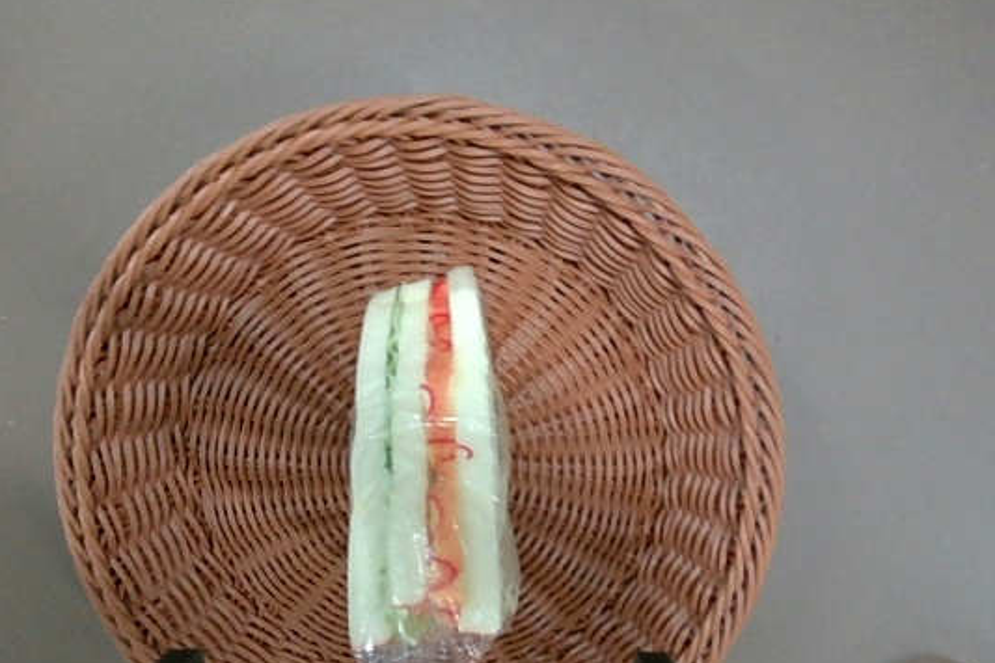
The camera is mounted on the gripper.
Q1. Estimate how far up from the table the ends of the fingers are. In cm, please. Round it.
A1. Roughly 18 cm

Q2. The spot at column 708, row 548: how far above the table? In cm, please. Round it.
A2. Roughly 4 cm

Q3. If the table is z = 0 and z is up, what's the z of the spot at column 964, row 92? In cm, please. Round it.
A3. Roughly 0 cm

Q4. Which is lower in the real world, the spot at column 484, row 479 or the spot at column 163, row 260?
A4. The spot at column 163, row 260

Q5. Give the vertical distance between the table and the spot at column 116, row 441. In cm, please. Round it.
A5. Roughly 4 cm

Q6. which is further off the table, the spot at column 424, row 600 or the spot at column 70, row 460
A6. The spot at column 424, row 600

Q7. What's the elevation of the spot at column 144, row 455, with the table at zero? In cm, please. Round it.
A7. Roughly 3 cm

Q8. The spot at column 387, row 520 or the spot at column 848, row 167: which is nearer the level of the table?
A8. The spot at column 848, row 167

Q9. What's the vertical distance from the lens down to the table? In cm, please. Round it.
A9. Roughly 33 cm

